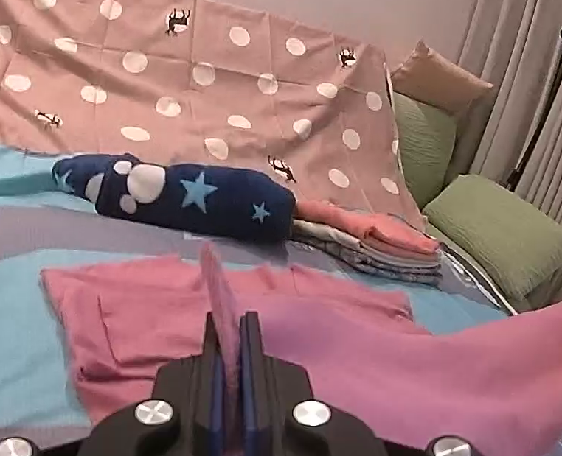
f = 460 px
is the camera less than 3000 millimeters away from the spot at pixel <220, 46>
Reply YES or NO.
YES
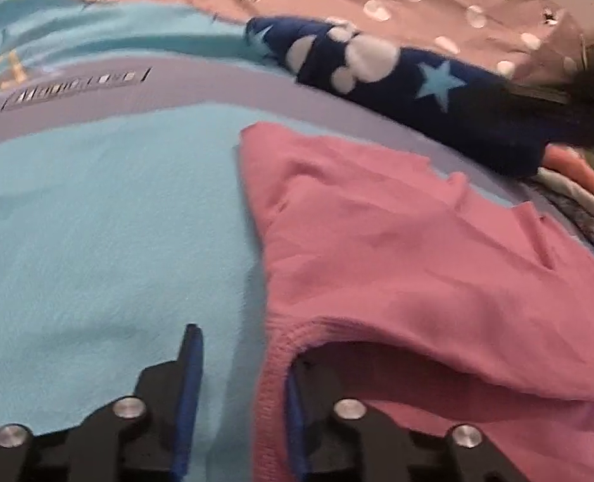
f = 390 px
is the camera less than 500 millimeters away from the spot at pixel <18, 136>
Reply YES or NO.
YES
